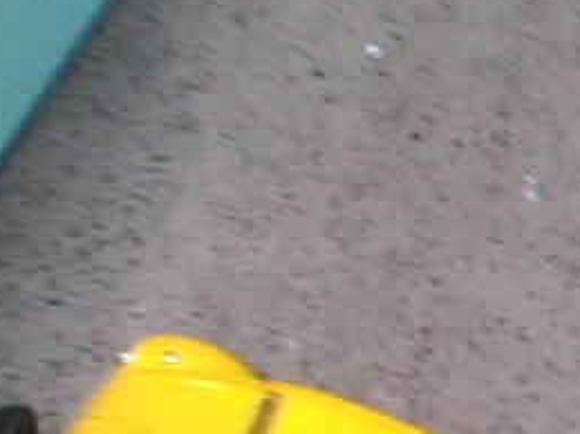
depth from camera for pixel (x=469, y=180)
26.5cm

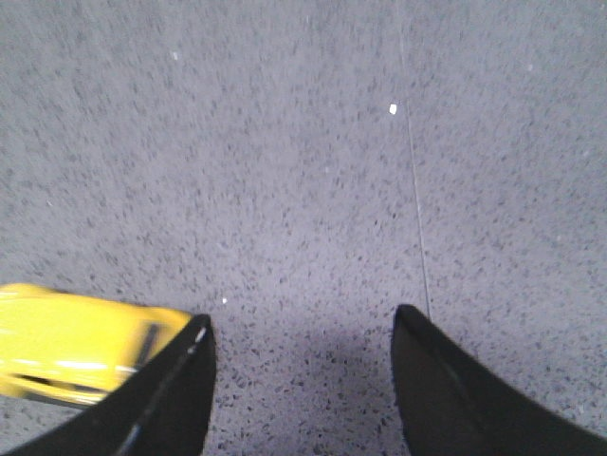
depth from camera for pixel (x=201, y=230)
25.6cm

